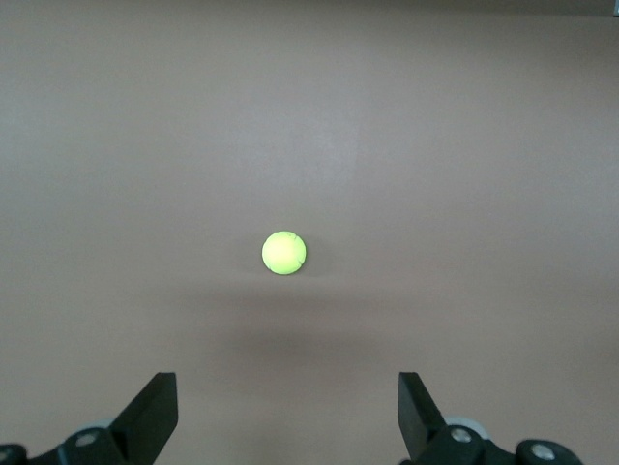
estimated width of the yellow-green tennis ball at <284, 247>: 0.065 metres
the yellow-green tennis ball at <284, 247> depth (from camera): 0.553 metres
